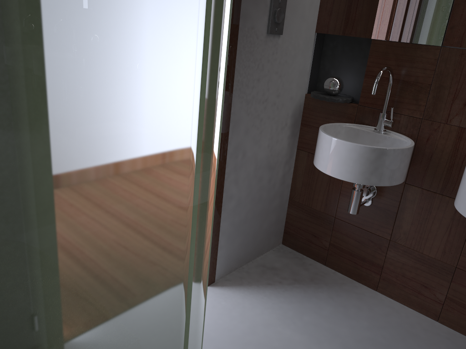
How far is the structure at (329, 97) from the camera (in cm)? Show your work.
Endpoints: (310, 95), (353, 99)
True span ≈ 22.3 cm
Apparent span = √((353 - 310)² + (99 - 95)²) = 43 px
Focal length ≈ 400 px
Distance from the camera = focal length × true span / apparent span = 400 × 22.3 / 43 = 207.4 cm
